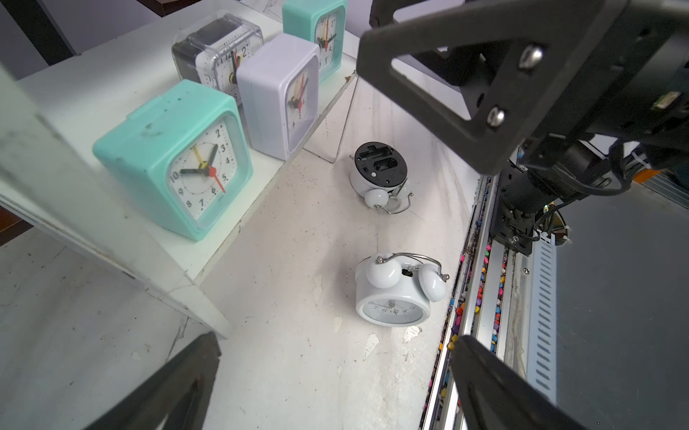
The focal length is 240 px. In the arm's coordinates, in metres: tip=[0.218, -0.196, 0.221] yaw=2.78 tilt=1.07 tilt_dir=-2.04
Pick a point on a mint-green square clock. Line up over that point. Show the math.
Mint-green square clock: pixel (175, 153)
Spot straight below the gripper: (305, 371)
Error right in the picture ≈ -0.076 m
Error up in the picture ≈ 0.068 m
Picture right, in the arm's axes = (cos(yaw), sin(yaw)) = (cos(2.78), sin(2.78)) = (-0.935, 0.354)
Picture up, in the arm's axes = (-sin(yaw), cos(yaw)) = (-0.354, -0.935)
Move = error right × picture right + error up × picture up = -0.076 × (-0.935, 0.354) + 0.068 × (-0.354, -0.935) = (0.047, -0.090) m
New position = tip + move = (0.218, -0.196) + (0.047, -0.090) = (0.265, -0.286) m
Length of the move = √(0.047² + (-0.090)²) = 0.102 m
Lined up to begin with (within 0.02 m)? 0.102 ≥ 0.02, so no
